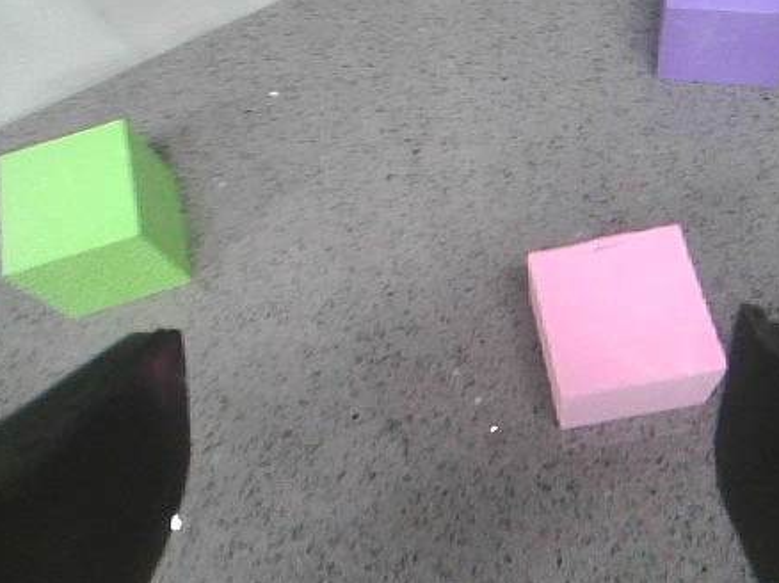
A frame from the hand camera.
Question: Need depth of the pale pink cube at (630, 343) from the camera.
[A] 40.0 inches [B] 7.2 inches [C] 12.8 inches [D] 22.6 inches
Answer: [C]

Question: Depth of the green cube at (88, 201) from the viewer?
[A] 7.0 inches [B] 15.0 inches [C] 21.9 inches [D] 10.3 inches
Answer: [B]

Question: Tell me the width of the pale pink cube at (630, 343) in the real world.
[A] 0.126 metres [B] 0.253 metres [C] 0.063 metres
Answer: [C]

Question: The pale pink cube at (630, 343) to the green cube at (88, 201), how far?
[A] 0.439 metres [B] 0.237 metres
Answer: [B]

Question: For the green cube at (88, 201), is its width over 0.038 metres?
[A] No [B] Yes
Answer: [B]

